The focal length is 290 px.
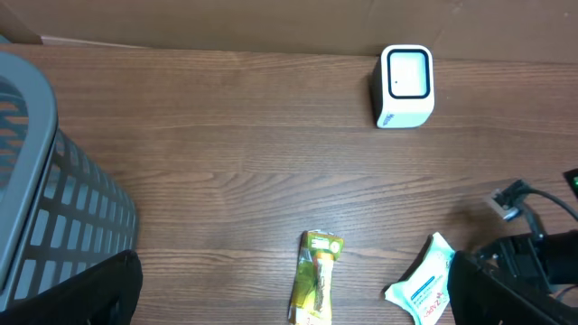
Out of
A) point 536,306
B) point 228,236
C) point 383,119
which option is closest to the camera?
point 536,306

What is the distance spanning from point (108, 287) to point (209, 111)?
477 millimetres

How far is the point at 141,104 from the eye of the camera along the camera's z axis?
52.4 centimetres

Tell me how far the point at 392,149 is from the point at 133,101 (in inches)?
18.60

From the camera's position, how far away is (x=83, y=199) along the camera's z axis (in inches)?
11.07

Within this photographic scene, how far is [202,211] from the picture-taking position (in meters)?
0.464

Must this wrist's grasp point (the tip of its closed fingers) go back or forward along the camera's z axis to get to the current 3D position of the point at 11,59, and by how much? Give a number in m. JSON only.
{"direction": "forward", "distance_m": 0.119}

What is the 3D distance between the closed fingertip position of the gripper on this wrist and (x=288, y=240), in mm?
371

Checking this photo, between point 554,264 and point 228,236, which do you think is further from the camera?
point 228,236

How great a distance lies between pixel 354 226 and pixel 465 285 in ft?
1.306

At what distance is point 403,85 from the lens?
485 mm

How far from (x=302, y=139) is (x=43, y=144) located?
14.77 inches

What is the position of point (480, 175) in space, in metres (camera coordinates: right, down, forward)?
(0.333, 0.021, 0.513)

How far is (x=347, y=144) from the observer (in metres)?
0.519

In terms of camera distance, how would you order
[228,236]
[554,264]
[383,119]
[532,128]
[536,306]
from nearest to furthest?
[536,306], [554,264], [228,236], [383,119], [532,128]

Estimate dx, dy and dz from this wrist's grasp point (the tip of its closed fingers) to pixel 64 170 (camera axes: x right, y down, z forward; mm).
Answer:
(-193, -28, 153)

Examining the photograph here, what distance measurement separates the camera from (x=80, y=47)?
0.558 metres

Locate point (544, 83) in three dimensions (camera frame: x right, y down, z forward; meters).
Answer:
(0.517, -0.164, 0.592)

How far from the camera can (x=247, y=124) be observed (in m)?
0.522

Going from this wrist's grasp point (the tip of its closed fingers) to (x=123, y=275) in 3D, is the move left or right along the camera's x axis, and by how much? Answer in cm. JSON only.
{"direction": "left", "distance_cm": 4.7}

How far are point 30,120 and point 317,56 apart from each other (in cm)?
48.5

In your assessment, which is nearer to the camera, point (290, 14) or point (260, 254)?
point (260, 254)

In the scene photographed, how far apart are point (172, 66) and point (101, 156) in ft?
0.684

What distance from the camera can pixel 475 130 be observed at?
21.46 inches

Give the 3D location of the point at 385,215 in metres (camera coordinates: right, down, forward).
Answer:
(0.153, 0.084, 0.478)

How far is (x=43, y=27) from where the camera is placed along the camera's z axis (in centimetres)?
55.8
